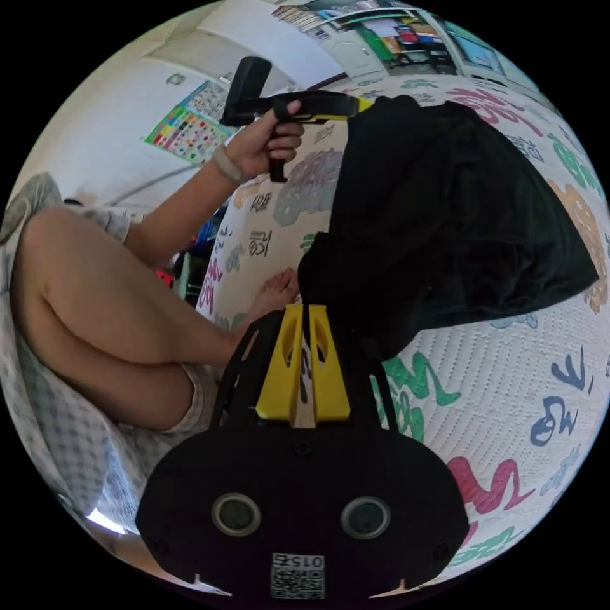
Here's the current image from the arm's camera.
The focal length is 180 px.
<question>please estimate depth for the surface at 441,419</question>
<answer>approximately 126 mm</answer>
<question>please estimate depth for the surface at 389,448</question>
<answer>approximately 42 mm</answer>
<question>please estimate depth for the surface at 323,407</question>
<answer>approximately 60 mm</answer>
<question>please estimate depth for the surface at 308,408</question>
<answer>approximately 226 mm</answer>
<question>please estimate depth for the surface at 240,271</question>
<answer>approximately 401 mm</answer>
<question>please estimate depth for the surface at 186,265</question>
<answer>approximately 849 mm</answer>
